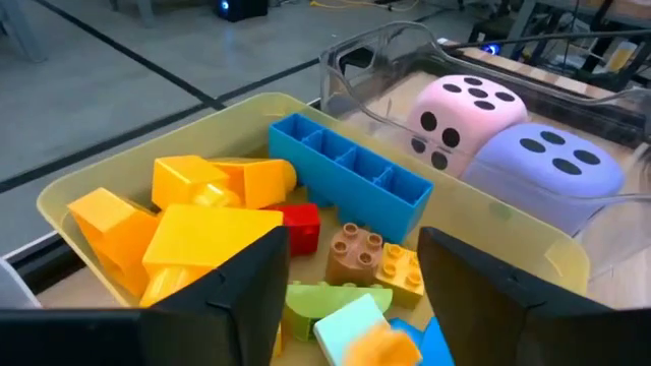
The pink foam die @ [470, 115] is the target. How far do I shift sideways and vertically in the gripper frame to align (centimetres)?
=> right by 10.0 and up by 2.0
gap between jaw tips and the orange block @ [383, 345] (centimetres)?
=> 7.2
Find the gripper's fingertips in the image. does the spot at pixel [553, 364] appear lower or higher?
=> Lower.
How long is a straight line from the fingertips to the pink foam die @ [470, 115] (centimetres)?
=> 19.1
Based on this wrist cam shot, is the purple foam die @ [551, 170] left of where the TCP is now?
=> No.
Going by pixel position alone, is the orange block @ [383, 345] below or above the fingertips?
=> Below.
